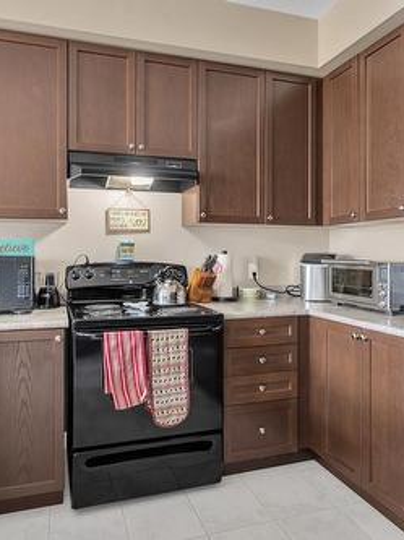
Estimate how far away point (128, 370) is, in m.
1.872
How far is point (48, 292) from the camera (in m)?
2.271
